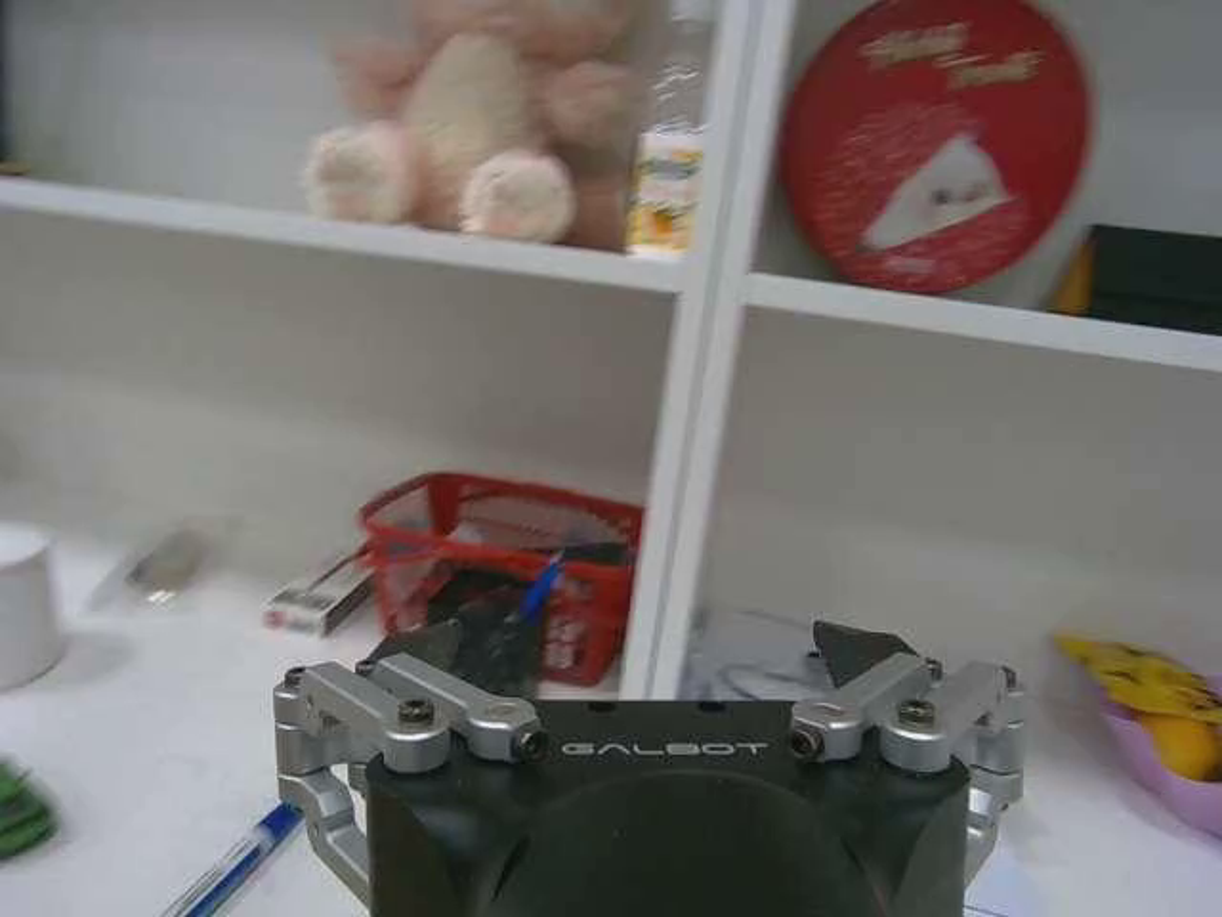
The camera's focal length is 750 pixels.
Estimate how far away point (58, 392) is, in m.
0.865
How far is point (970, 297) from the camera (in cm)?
61.3
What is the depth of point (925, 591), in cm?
70.1
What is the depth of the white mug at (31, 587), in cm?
54.1
